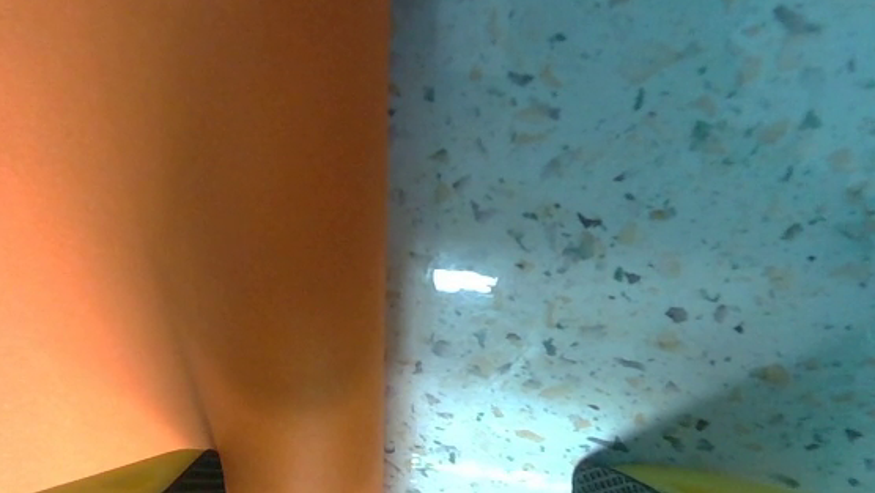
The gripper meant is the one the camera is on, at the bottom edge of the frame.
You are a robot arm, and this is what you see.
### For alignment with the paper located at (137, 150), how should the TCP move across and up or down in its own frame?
Left by 3.5 centimetres / up by 4.9 centimetres

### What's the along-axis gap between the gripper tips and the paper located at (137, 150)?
0.7 centimetres

